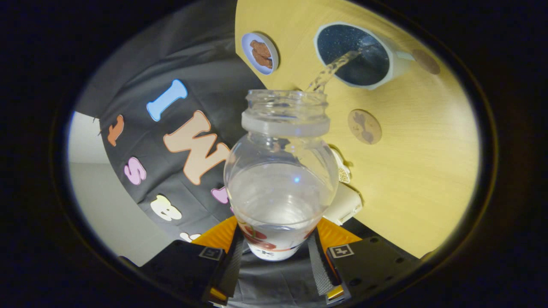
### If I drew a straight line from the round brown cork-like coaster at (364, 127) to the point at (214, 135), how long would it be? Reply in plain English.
Around 67.2 cm.

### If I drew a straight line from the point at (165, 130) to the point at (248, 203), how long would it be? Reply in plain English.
Around 85.9 cm.

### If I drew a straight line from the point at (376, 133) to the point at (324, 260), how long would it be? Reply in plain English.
Around 24.7 cm.

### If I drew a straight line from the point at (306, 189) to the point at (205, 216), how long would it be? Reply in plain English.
Around 97.5 cm.

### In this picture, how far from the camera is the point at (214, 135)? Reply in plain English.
About 67.4 cm.

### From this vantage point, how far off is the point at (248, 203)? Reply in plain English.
Its depth is about 7.1 cm.

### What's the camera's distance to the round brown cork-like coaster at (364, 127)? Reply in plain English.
Its depth is about 23.2 cm.

